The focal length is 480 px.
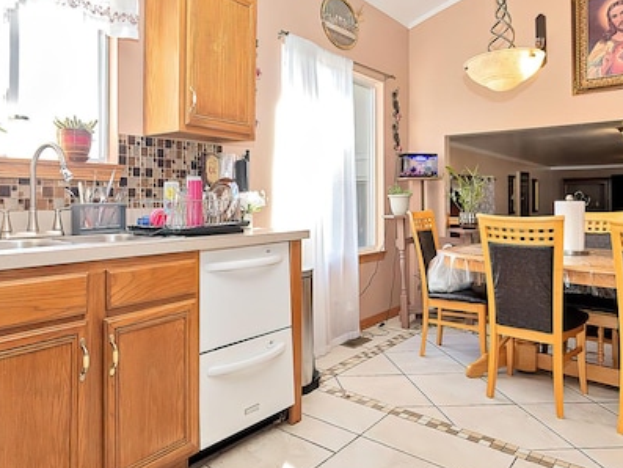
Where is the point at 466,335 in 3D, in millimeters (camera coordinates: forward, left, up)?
(4123, -1236, -805)

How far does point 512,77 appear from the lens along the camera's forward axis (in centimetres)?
311

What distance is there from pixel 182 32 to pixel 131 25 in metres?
0.25

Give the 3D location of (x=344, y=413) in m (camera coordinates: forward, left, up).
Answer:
(2.56, -0.16, -0.91)

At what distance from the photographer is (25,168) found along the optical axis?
187 centimetres

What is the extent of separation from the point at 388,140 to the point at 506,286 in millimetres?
2178

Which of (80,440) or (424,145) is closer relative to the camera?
(80,440)

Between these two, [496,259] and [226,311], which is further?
[496,259]

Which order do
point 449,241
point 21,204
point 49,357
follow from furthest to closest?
point 449,241 > point 21,204 > point 49,357

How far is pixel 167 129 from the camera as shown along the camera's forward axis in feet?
7.45

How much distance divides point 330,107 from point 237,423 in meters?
2.38

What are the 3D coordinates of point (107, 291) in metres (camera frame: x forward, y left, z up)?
(1.53, 0.67, -0.19)

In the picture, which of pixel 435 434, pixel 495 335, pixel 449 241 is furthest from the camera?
pixel 449 241

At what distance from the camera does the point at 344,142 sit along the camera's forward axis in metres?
3.79

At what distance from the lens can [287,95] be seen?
3205 millimetres

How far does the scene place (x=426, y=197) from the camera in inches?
190

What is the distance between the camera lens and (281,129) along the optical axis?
10.5 feet

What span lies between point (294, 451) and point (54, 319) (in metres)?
1.23

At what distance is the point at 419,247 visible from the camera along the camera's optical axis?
3580 mm

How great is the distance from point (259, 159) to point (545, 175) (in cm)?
765

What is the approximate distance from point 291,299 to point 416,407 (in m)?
0.94

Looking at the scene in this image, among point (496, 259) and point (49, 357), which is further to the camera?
point (496, 259)

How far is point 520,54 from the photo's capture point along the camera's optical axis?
9.81ft
